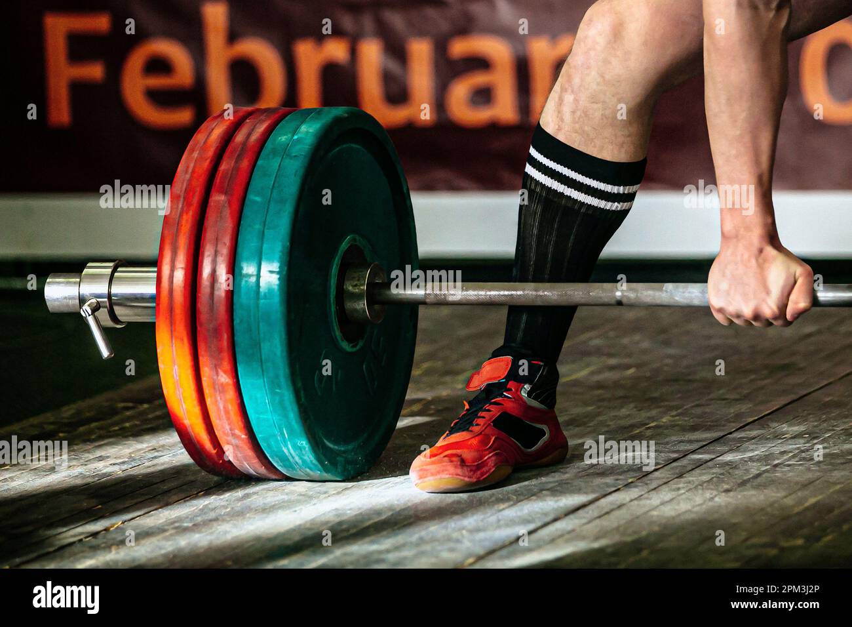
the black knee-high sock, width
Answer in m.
0.12 m.
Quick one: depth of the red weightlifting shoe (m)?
2.12 m.
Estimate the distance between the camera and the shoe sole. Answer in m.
2.06 m.
